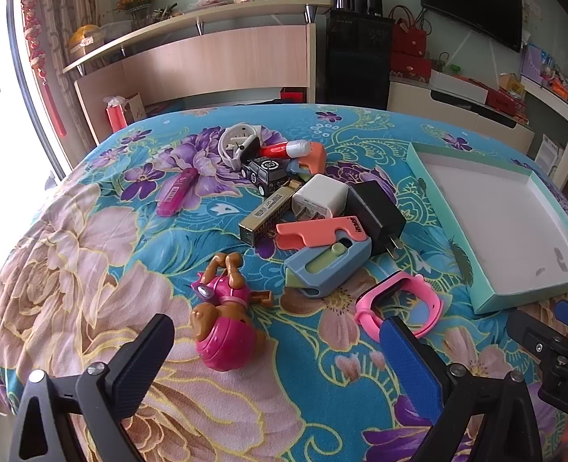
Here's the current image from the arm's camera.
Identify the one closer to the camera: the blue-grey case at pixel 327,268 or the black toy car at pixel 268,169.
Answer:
blue-grey case
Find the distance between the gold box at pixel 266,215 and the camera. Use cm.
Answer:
20.3
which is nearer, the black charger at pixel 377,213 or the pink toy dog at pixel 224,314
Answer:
pink toy dog
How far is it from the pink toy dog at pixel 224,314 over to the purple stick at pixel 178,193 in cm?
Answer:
17.1
